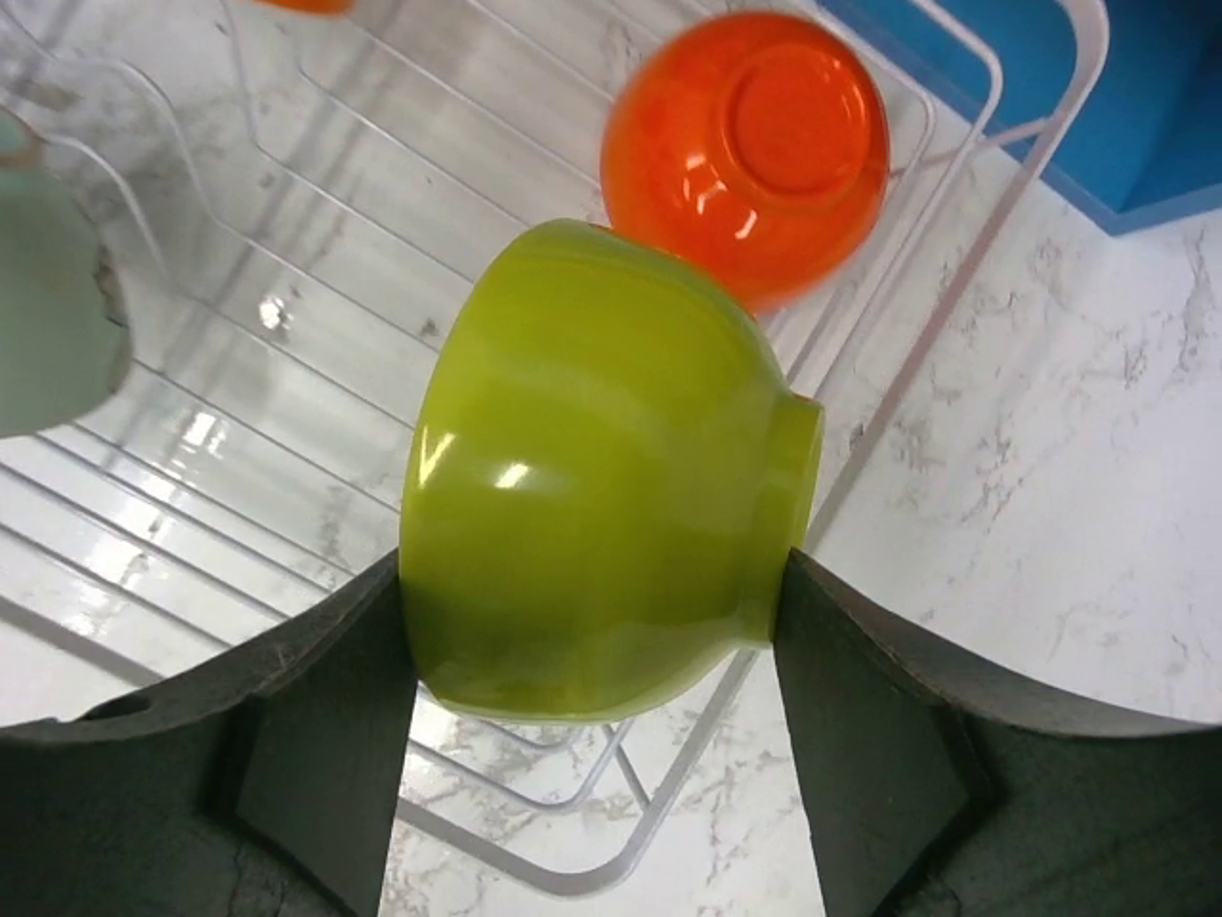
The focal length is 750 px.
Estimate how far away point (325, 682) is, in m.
0.092
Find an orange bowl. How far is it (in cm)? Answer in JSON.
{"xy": [745, 142], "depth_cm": 23.8}
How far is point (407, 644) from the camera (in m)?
0.127
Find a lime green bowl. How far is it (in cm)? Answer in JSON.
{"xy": [613, 467], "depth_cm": 11.8}
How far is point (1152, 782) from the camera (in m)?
0.046
